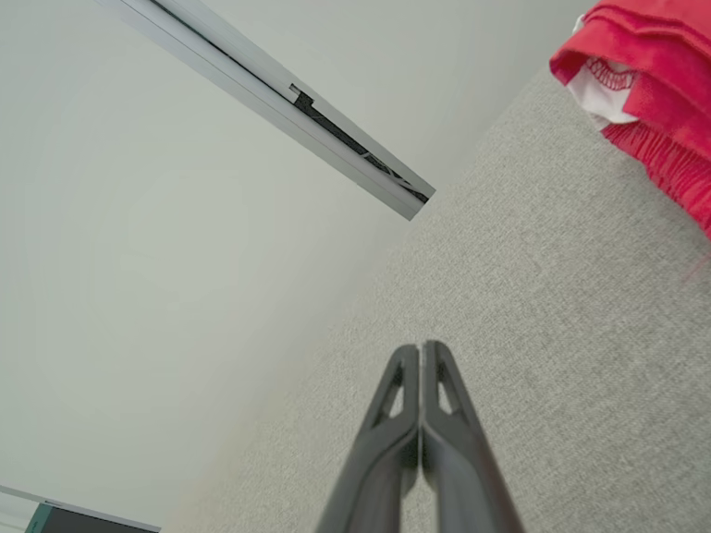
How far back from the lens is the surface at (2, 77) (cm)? 63.6
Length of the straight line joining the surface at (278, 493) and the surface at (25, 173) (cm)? 60.1
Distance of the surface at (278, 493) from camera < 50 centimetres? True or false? True
